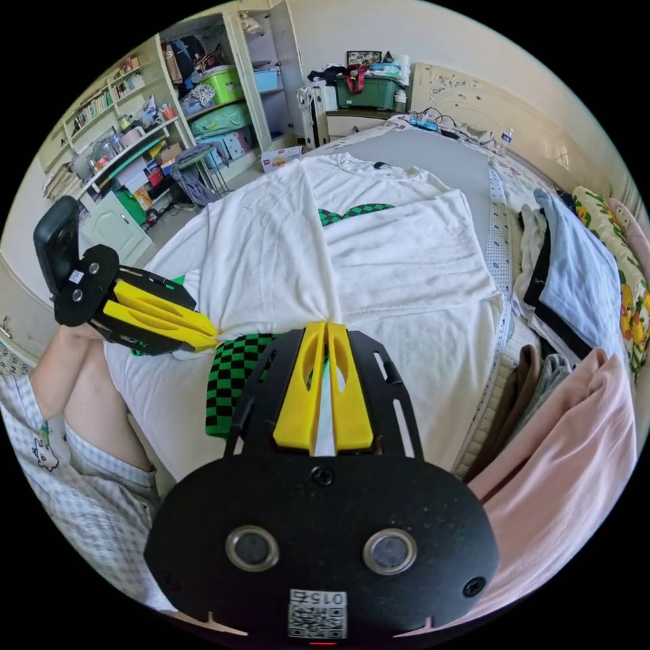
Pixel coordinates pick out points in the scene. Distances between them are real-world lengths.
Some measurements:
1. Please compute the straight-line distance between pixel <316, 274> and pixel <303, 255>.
~0.049 m
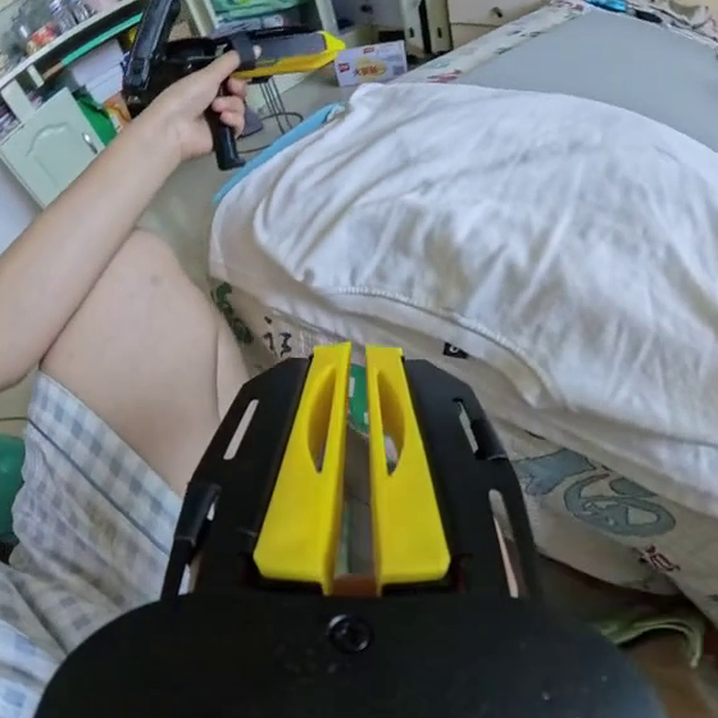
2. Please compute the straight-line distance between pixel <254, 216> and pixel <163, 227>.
~1.794 m
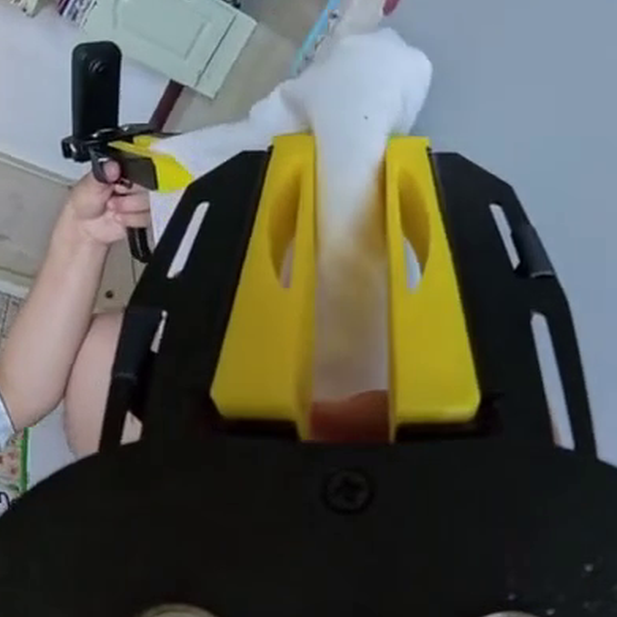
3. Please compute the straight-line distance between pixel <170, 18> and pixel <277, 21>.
~0.627 m
